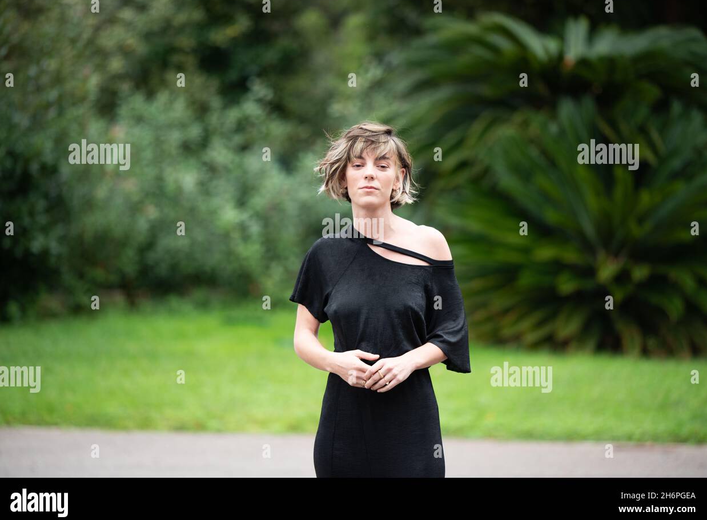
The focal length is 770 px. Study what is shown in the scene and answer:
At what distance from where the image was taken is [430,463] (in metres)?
2.47

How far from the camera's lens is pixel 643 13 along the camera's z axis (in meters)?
12.4

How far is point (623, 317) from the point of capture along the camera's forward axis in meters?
9.95

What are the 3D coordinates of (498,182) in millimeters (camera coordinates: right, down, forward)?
(1964, -1042, 10386)

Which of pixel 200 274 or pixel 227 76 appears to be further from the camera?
pixel 227 76

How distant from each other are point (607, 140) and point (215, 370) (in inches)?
233

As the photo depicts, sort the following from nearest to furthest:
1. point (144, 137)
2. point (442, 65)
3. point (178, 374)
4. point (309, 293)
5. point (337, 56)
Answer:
point (309, 293)
point (178, 374)
point (442, 65)
point (144, 137)
point (337, 56)

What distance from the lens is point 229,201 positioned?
14.9 meters

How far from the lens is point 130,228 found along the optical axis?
1345 cm

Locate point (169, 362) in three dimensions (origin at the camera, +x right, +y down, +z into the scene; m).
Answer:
(-2.33, 1.30, 9.72)

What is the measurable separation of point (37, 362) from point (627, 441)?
22.2 ft

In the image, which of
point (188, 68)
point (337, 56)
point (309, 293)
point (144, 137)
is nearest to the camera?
point (309, 293)

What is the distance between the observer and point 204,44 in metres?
19.7

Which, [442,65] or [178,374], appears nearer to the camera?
[178,374]

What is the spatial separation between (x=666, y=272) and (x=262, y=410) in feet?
17.5

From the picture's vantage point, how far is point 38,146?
10979 mm

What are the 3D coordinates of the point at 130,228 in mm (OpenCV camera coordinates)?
(-3903, -560, 13447)

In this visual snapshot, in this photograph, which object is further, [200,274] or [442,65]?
[200,274]

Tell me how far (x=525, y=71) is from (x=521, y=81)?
147 millimetres

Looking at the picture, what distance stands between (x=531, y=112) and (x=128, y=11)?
34.4 ft

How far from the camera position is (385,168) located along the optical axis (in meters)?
2.50

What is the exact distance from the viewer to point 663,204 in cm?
969

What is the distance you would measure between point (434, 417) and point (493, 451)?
163 inches
